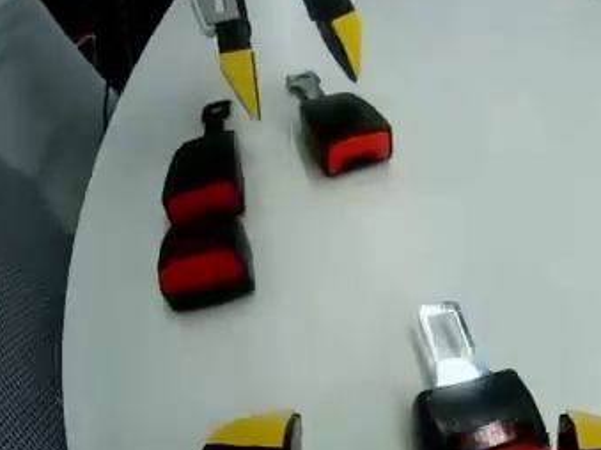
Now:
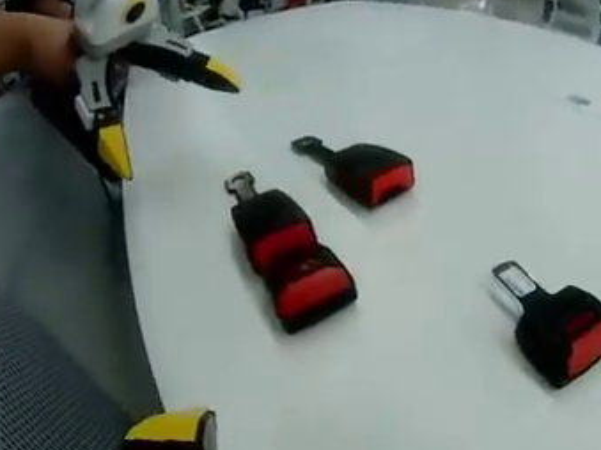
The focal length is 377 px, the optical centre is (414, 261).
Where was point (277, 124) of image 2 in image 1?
[295, 51]
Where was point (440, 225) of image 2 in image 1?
[402, 219]
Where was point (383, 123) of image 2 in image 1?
[405, 72]
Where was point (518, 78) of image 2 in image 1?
[592, 60]
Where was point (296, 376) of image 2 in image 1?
[165, 361]
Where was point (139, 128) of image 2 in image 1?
[168, 32]
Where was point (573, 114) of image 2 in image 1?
out of view
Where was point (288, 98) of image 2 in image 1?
hidden
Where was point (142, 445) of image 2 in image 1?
on the gripper
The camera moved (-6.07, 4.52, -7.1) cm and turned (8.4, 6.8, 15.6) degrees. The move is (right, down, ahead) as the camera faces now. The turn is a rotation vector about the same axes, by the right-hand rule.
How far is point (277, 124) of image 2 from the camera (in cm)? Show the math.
Match in image 1: (295, 51)
Lens distortion: too large to triangulate
Estimated depth ~ 45.5 cm
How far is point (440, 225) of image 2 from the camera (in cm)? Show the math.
Match in image 1: (402, 219)
Lens distortion: small
With the camera's turn undone = (402, 219) rotated by (-8.4, -6.8, -15.6) degrees = (354, 285)
Disparity in x = 354 - 440 = -86 px
Pixels from centre = 354 - 414 = -60 px
Depth = (focal length * move right - pixels from centre * move ahead) / disparity = (377 * (-6.07) - (-60) * (-7.1)) / (-86) = (-2288.39 - 426) / (-86) = -2714.39 / (-86) = 31.6 cm
